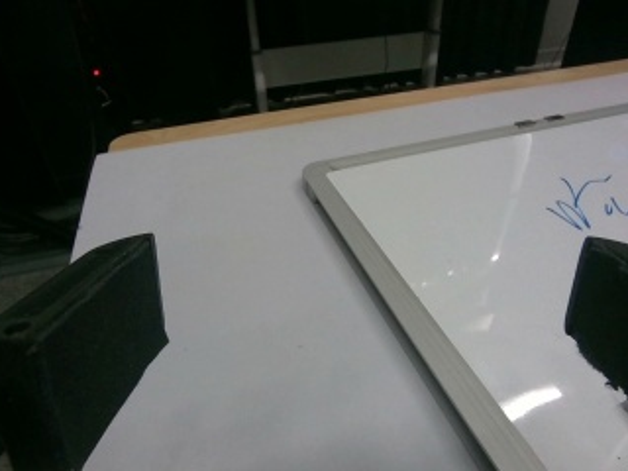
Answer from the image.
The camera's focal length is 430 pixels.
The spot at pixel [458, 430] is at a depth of 173 millimeters.
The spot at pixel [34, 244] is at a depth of 1344 millimeters.
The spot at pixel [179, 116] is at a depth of 1837 millimeters.
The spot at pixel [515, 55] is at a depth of 2451 millimeters.
